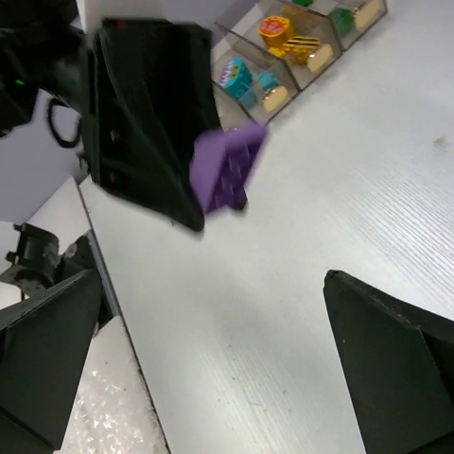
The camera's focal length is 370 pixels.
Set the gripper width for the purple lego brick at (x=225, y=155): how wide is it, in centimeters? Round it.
approx. 3 centimeters
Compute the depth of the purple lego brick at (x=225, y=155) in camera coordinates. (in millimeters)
approx. 179 millimeters
